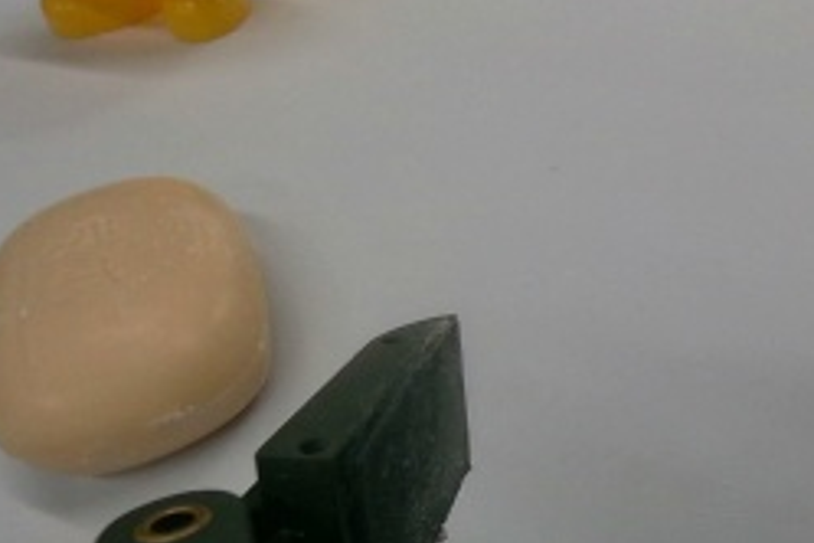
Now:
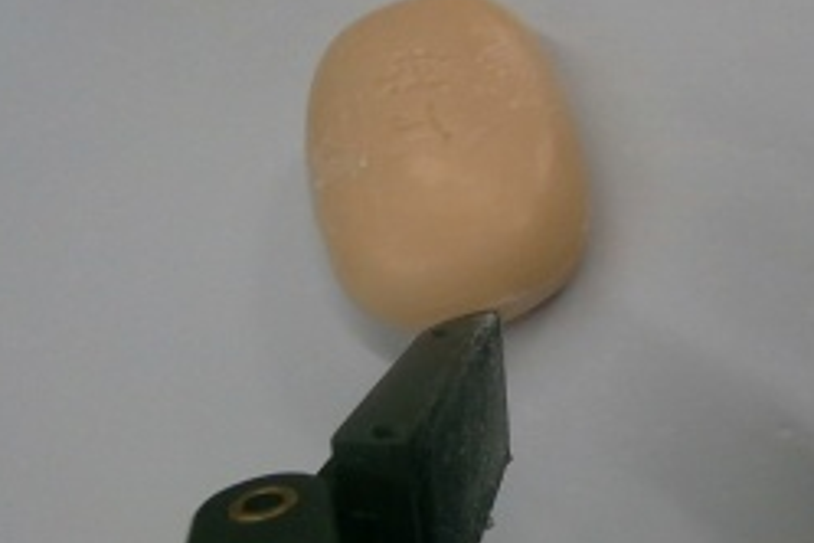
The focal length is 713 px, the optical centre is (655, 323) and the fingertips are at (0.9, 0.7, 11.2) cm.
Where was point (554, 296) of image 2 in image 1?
[236, 418]
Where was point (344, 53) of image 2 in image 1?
[26, 232]
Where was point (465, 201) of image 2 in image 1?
[128, 330]
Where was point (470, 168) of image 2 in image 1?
[137, 302]
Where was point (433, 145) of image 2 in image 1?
[100, 289]
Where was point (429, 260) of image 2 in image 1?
[84, 387]
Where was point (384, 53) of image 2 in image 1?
[65, 226]
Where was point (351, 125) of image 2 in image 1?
[17, 286]
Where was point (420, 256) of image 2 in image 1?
[73, 385]
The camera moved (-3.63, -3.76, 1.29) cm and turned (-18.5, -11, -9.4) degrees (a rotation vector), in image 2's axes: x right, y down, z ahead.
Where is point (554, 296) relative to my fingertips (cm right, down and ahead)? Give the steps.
In image 1: (236, 418)
Lens distortion: small
Corrected for the turn = (236, 418) rotated by (18.5, 11, 9.4) degrees = (406, 133)
Disparity in y = 133 - 296 = -163 px
Pixels from centre = 133 - 323 = -190 px
Depth = (focal length * move down - pixels from centre * move ahead) / disparity = (713 * (-3.76) - (-190) * 1.29) / (-163) = (-2680.88 - (-245.1)) / (-163) = -2435.78 / (-163) = 14.9 cm
Right of the camera = (x - centre x) * depth / focal length = (554 - 655) * 14.9 / 713 = -2.1 cm
Down from the camera = (y - centre y) * depth / focal length = (296 - 323) * 14.9 / 713 = -0.6 cm
From the fingertips = (right, down, depth) - fingertips = (-2.1, -0.6, 14.9) - (0.9, 0.7, 11.2) = (-3.0, -1.3, 3.7) cm
Is that point where the fingertips would close? no
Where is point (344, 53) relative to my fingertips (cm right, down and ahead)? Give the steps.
In image 1: (26, 232)
Lens distortion: small
Corrected for the turn = (26, 232) rotated by (18.5, 11, 9.4) degrees = (222, -82)
Disparity in y = -82 - 53 = -135 px
Pixels from centre = -82 - 323 = -405 px
Depth = (focal length * move down - pixels from centre * move ahead) / disparity = (713 * (-3.76) - (-405) * 1.29) / (-135) = (-2680.88 - (-522.45)) / (-135) = -2158.43 / (-135) = 16.0 cm
Right of the camera = (x - centre x) * depth / focal length = (344 - 655) * 16.0 / 713 = -7.0 cm
Down from the camera = (y - centre y) * depth / focal length = (53 - 323) * 16.0 / 713 = -6.1 cm
From the fingertips = (right, down, depth) - fingertips = (-7.0, -6.1, 16.0) - (0.9, 0.7, 11.2) = (-7.9, -6.8, 4.8) cm
Is that point where the fingertips would close? no
